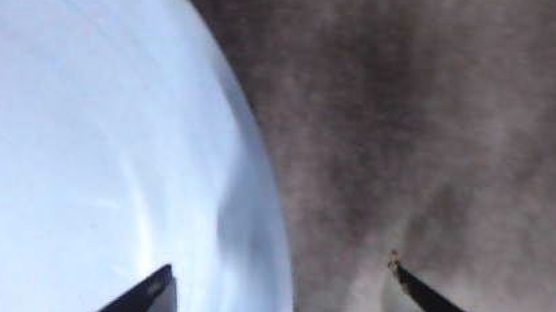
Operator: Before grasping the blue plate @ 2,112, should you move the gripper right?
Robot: No.
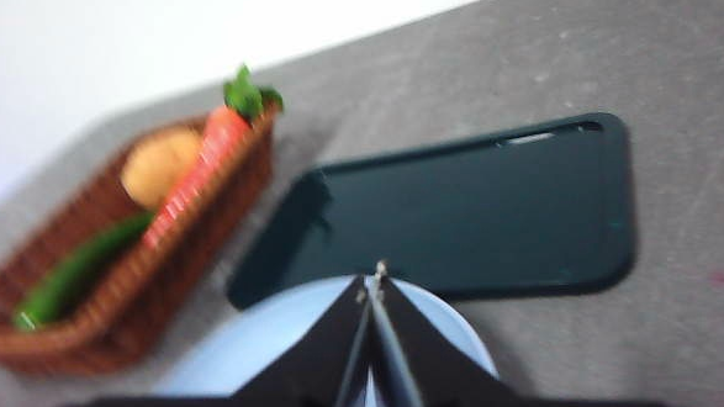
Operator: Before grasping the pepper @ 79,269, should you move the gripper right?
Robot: No.
